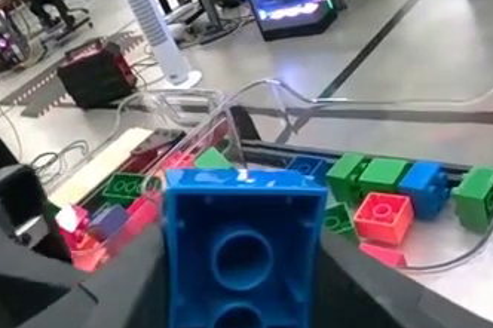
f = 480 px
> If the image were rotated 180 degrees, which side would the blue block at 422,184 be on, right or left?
left
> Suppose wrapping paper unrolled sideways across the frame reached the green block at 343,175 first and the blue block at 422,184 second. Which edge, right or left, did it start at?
left
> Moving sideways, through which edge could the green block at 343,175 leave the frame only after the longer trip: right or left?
left
